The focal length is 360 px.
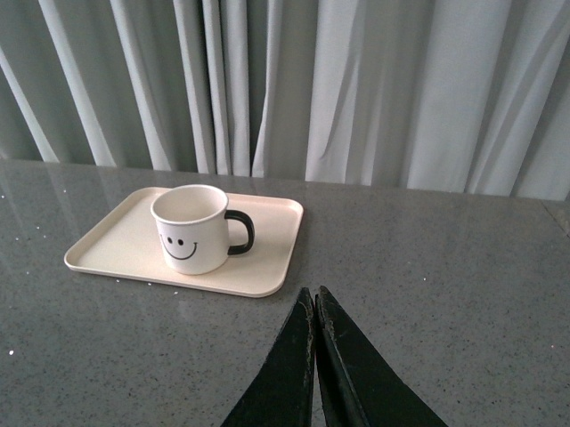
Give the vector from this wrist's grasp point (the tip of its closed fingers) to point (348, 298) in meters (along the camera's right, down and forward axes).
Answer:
(0.068, 0.075, 0.326)

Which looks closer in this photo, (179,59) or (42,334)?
(42,334)

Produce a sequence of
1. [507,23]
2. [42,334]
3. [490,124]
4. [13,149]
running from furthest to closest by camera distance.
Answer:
[13,149]
[490,124]
[507,23]
[42,334]

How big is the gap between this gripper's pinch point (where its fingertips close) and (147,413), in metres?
0.289

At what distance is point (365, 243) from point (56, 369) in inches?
15.79

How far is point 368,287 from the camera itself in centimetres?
44.1

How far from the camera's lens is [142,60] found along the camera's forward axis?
0.614 m

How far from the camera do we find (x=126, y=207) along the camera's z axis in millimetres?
596

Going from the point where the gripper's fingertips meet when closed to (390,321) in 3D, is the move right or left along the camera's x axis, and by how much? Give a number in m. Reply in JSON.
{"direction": "right", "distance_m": 0.110}

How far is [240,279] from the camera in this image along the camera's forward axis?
45.2 cm

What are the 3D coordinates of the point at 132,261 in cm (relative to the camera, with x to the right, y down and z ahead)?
(-21.0, 5.9, 48.5)

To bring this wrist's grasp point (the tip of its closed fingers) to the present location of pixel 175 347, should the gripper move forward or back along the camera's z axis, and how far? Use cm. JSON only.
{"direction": "forward", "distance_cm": 26.8}

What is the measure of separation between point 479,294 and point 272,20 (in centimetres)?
47.8

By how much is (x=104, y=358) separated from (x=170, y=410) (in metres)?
0.098

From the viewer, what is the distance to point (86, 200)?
632 mm

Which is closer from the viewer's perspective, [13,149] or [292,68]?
[292,68]

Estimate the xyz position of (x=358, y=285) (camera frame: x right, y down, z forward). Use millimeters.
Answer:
(92, 85, 445)

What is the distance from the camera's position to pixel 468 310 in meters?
0.408

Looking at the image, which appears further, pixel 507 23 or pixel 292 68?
pixel 292 68

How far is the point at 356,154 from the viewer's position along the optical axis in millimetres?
637

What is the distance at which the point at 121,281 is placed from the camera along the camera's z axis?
1.487 ft

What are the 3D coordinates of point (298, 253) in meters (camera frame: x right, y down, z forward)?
(0.019, 0.051, 0.498)

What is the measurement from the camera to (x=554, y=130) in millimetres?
554

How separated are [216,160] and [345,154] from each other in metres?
0.256

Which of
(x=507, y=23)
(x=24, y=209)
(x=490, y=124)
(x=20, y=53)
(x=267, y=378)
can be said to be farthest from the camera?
(x=20, y=53)

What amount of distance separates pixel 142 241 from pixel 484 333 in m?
0.460

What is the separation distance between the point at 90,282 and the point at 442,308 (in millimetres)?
436
